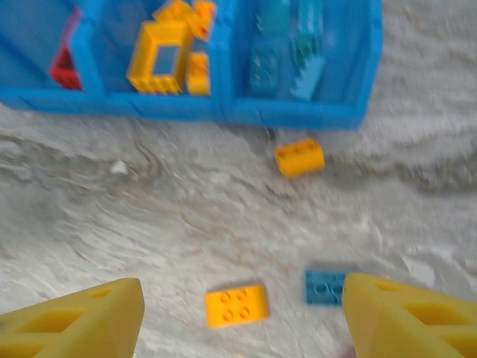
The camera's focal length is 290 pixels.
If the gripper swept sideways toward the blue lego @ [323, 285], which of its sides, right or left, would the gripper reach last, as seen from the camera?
right
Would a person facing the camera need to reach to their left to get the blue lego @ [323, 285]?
yes
